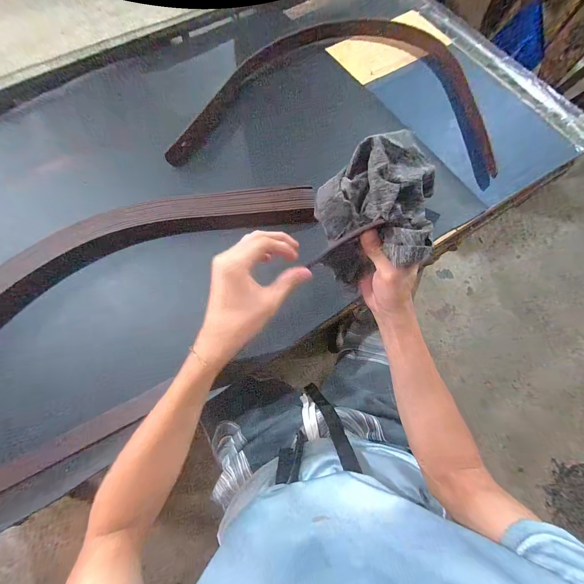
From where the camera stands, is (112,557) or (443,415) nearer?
(112,557)

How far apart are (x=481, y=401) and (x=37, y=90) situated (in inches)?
70.63

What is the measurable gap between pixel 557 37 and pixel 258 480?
155.5cm

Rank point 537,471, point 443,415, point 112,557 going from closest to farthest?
point 112,557 < point 443,415 < point 537,471

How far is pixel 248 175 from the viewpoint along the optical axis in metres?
0.640

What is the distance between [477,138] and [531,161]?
13.7 centimetres

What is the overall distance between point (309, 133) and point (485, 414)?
130.0cm

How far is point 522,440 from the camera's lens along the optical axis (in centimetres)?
110.7

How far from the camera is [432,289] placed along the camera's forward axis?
4.251ft

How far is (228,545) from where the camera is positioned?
0.255 m

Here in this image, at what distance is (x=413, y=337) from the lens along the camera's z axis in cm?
31.8

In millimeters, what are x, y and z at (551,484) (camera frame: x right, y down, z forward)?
(1028, 762, 1054)

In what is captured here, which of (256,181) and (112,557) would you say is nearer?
(112,557)

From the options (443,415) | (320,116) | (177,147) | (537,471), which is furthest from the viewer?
(537,471)

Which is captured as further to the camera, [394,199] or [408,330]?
[408,330]

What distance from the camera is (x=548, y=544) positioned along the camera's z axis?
21.8cm

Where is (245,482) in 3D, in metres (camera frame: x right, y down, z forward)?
(-0.073, 0.298, 0.417)

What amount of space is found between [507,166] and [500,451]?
1140 millimetres

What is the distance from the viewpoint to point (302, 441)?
0.429m

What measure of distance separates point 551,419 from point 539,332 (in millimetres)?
389

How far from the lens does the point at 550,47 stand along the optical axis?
36.19 inches

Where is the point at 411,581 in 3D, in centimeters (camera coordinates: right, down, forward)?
(9.9, 23.9, 22.0)

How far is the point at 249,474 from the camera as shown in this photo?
422 mm
